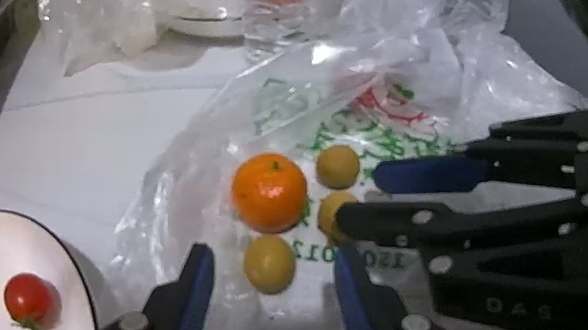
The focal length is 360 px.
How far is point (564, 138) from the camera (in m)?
0.123
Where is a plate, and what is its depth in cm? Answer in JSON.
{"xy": [5, 241], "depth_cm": 15.8}
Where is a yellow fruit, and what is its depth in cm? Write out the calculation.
Location: (337, 164)
Opposite edges: (316, 167), (359, 167)
Apparent span = 359 - 316 = 43 px
Physical span ≈ 2.6 cm
Depth = focal length * physical span / apparent span = 360 * 2.6 / 43 = 21.8 cm
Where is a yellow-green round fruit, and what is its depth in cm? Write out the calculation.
Location: (268, 257)
Opposite edges: (269, 235), (269, 293)
Apparent span = 293 - 235 = 58 px
Physical span ≈ 2.7 cm
Depth = focal length * physical span / apparent span = 360 * 2.7 / 58 = 16.8 cm
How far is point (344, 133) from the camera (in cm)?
24.3
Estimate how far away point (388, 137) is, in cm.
24.1
